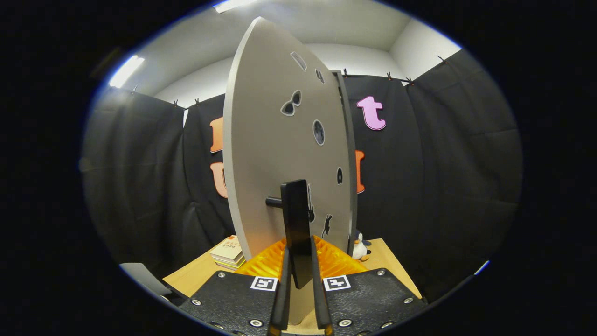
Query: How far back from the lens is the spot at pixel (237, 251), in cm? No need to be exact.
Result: 60
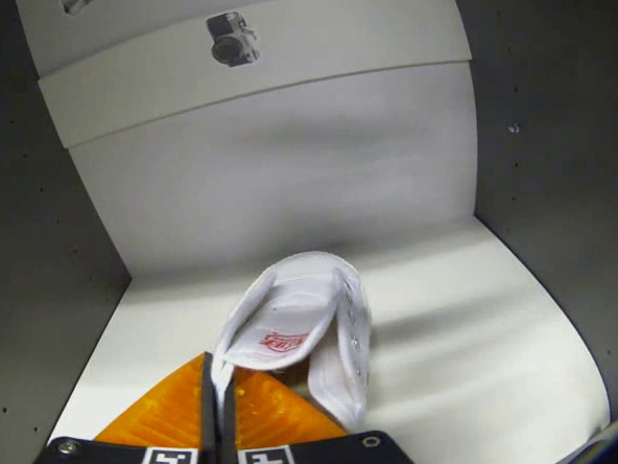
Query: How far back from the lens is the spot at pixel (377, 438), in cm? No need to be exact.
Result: 7
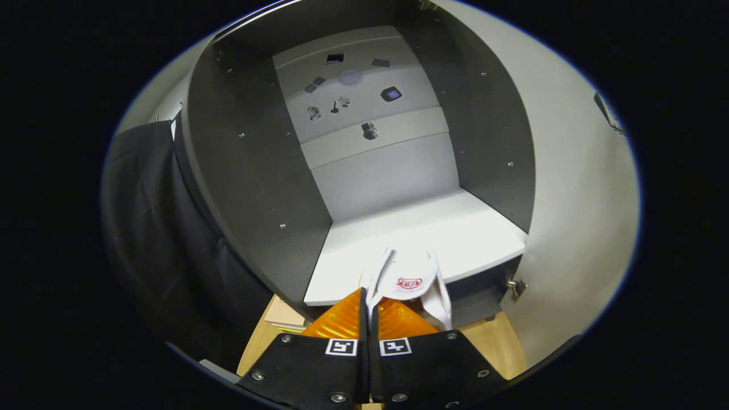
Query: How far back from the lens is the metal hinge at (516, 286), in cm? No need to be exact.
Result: 20
